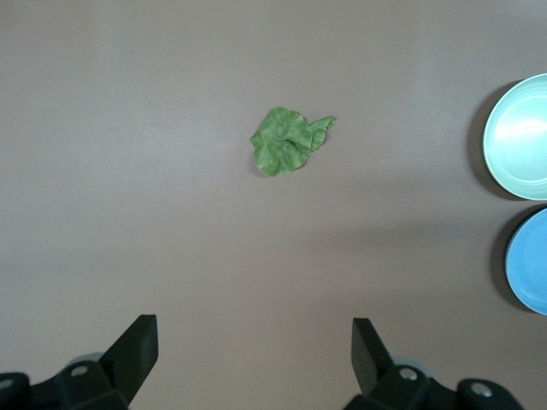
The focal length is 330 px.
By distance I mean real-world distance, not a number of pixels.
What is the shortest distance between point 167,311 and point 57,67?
0.453m

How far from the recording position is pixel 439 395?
0.333 ft

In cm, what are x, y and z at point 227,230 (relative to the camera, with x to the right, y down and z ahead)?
(-8.4, 3.7, 57.3)

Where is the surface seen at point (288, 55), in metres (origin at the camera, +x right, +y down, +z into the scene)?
(0.020, -0.247, 0.533)

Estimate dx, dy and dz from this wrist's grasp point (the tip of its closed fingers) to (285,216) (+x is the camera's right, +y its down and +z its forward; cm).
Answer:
(2.7, -4.9, 40.4)

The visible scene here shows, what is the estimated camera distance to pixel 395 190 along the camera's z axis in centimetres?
55.8

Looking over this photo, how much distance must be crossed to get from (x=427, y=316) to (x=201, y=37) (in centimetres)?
61.4

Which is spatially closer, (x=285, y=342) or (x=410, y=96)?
(x=410, y=96)

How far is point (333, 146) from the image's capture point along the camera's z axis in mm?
551

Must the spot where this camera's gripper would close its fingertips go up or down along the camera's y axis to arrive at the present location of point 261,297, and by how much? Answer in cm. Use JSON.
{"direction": "down", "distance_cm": 9.6}

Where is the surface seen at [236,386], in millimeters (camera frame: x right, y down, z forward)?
(-74, 331, 612)

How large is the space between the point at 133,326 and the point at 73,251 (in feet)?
1.757

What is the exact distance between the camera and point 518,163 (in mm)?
535

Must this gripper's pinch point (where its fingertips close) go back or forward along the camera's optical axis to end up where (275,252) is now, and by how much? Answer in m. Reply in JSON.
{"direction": "forward", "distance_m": 0.412}

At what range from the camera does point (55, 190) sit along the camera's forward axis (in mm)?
570

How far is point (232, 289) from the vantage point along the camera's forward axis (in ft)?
1.925

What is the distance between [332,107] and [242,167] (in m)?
0.179

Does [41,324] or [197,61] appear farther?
[41,324]

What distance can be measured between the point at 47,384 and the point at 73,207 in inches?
21.55

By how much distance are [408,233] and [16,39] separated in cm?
72.6

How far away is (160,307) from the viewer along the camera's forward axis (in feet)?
1.950

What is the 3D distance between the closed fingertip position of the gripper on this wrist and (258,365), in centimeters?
49.5

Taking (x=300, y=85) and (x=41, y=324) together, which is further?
(x=41, y=324)

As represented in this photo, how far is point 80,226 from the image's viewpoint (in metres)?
0.578

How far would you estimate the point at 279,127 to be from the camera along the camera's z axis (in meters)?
0.542
